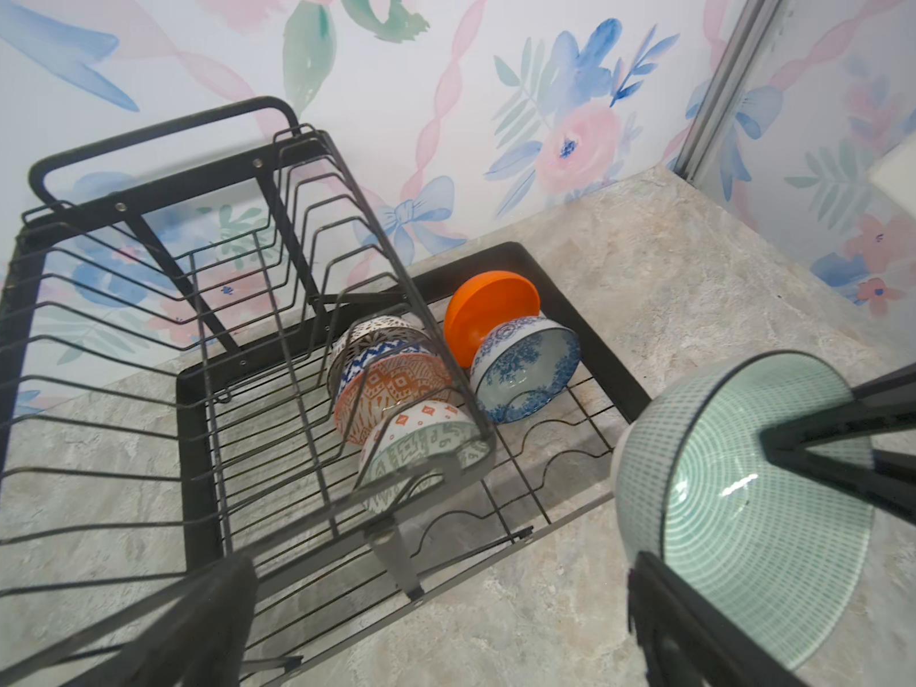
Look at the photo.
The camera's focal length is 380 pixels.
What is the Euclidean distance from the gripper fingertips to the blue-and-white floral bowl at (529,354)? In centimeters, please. 33.5 cm
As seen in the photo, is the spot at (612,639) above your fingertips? no
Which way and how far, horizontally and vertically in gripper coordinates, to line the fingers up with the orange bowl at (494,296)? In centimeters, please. 5.5 cm to the right / 5.0 cm down
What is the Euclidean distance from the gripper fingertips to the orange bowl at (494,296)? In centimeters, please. 33.4 cm
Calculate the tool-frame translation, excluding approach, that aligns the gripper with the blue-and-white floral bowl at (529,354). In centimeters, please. 9.3 cm to the right / 10.3 cm down
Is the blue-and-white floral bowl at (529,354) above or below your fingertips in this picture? above
